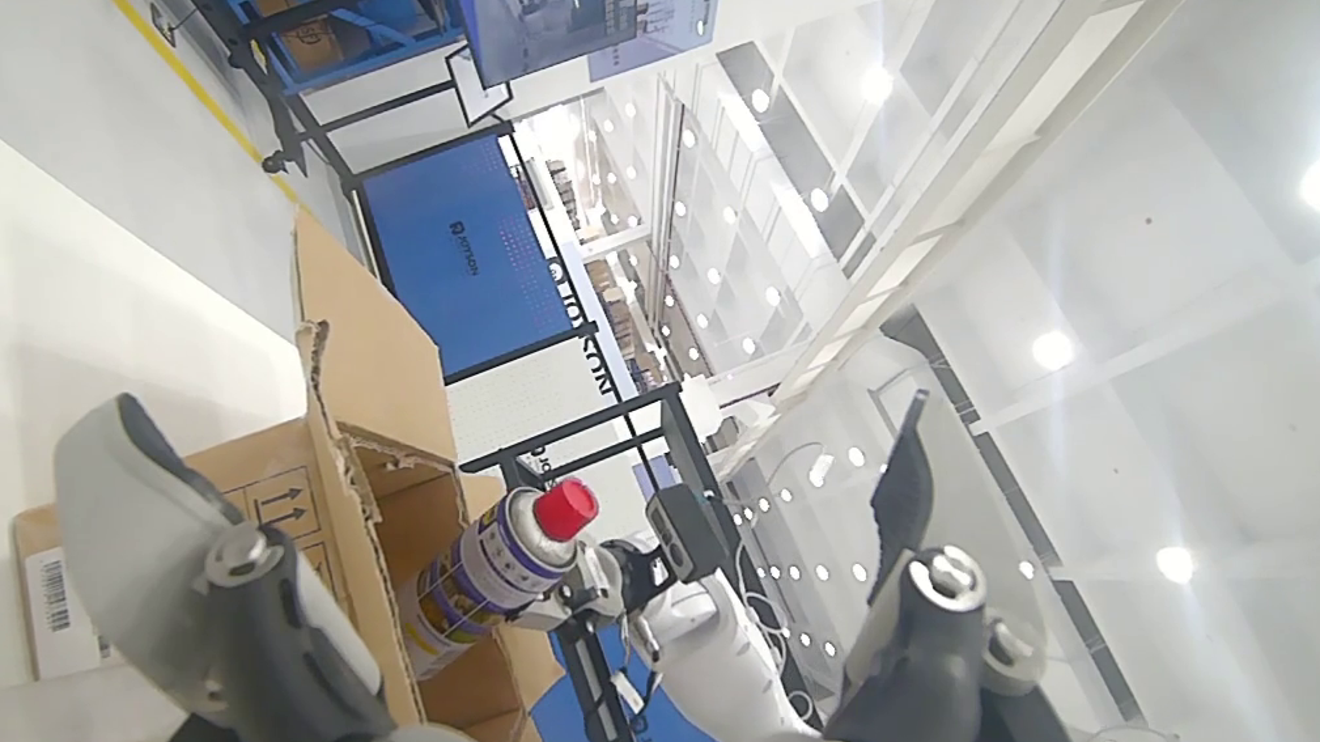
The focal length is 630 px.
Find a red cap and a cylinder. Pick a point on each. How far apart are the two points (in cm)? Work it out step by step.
Red cap: at (568, 507), depth ≈ 38.5 cm
Cylinder: at (509, 555), depth ≈ 38.2 cm
Offset in the image plane ≈ 4.6 cm
Depth offset = 38.5 − 38.2 = 0.3 cm
Straight-line distance = √(offset in the image plane² + depth offset²) = √(4.6² + 0.3²) = 4.6 cm
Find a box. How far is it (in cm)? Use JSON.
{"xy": [288, 474], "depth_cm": 30.3}
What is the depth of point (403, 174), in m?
3.96
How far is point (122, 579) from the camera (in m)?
0.08
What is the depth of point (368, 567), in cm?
27.9
